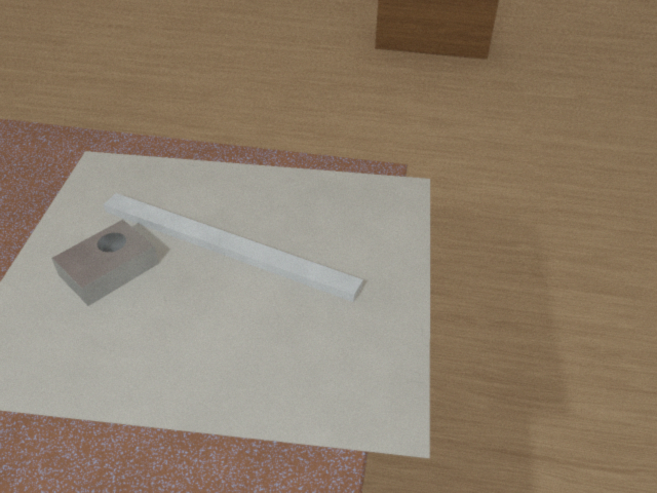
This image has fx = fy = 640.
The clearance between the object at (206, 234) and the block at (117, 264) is 2.0 centimeters.
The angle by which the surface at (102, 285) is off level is 90°.
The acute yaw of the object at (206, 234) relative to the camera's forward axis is 65°.
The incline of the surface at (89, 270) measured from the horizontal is 0°.
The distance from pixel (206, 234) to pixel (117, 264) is 9.3 centimeters.
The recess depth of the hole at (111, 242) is 1.9 centimeters.
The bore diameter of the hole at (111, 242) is 2.7 centimeters.
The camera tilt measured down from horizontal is 44°.
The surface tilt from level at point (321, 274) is 0°.
